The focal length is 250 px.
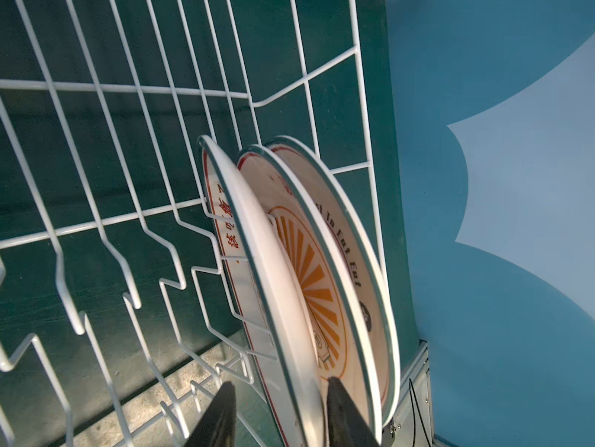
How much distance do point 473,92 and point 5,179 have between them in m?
0.57

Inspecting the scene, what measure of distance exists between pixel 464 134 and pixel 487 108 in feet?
0.14

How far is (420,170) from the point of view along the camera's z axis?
0.52 metres

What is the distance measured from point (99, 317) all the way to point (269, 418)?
0.724 feet

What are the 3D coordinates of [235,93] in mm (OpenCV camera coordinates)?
(-60, -114, 239)

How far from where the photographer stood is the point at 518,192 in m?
0.44

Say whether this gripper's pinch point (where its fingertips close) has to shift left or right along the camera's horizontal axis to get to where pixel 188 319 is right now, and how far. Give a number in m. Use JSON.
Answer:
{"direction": "left", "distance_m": 0.094}

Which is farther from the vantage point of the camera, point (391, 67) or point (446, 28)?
point (391, 67)

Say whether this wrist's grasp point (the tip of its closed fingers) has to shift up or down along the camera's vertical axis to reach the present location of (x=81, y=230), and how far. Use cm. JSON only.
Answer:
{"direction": "up", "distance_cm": 5.1}

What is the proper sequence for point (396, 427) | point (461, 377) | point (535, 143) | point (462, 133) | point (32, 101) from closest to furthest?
1. point (32, 101)
2. point (535, 143)
3. point (462, 133)
4. point (396, 427)
5. point (461, 377)

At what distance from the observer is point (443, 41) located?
44.5 centimetres

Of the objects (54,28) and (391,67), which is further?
(391,67)

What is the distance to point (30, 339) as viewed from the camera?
0.14m

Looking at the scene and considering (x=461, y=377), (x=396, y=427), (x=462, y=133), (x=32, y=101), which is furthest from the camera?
(x=461, y=377)

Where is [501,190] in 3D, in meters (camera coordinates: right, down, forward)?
(0.342, -0.050, 0.451)

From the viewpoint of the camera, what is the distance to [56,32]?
0.15 m

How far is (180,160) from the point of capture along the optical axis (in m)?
0.21

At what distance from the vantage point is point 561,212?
415 millimetres

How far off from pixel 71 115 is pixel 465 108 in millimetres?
531

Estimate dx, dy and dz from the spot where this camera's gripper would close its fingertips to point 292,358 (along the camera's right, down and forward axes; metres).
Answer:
(0.005, -0.017, -0.018)

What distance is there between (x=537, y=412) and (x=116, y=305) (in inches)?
29.89

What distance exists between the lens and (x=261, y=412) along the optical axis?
0.07m

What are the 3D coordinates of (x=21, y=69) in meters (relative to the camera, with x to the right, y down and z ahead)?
(-0.162, -0.085, 0.140)

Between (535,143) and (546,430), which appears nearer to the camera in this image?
(535,143)

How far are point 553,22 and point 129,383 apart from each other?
0.63 metres

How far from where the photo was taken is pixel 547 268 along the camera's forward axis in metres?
0.44

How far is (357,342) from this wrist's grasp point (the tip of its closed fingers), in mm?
32
